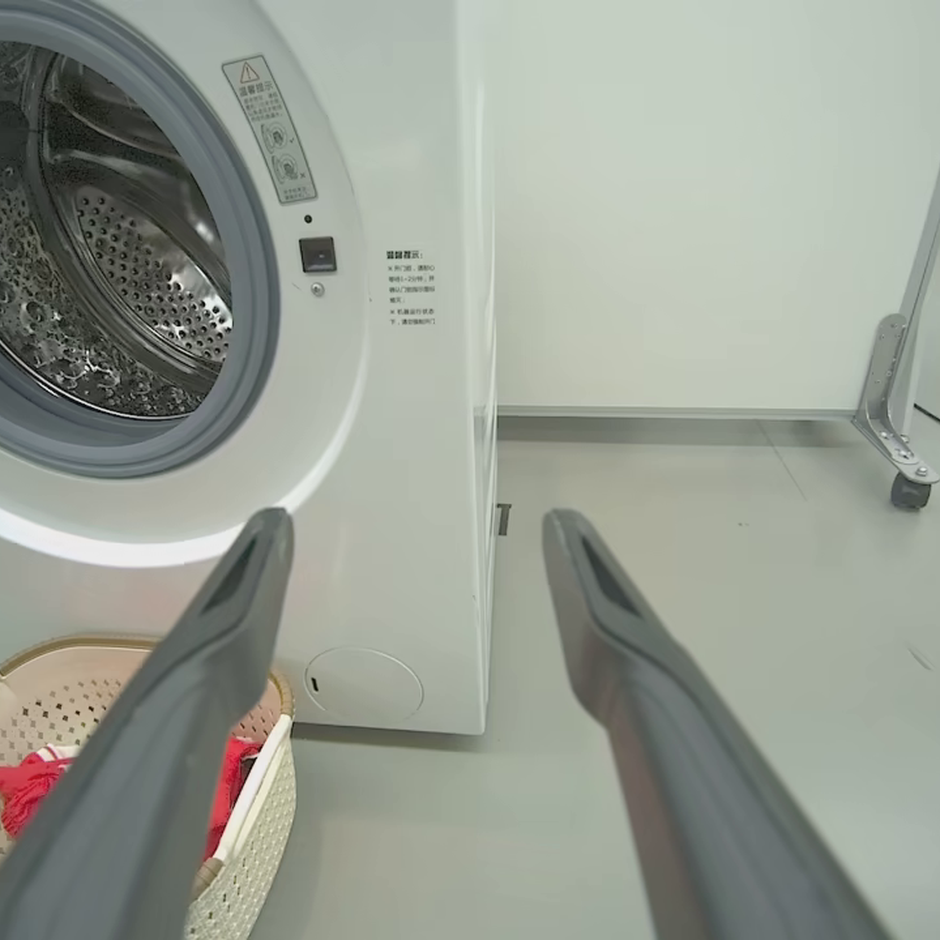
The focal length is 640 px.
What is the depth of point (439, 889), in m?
0.518
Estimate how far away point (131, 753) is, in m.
0.066
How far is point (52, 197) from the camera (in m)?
0.789
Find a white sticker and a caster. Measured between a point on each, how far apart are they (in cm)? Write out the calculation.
White sticker: pixel (413, 282), depth ~ 38.7 cm
Caster: pixel (911, 494), depth ~ 86.1 cm
Gap across the image ~ 71.4 cm
Depth gap = 86.1 - 38.7 = 47.4 cm
Total distance = sqrt(gap across the image**2 + depth gap**2) = sqrt(71.4**2 + 47.4**2) = 85.7 cm
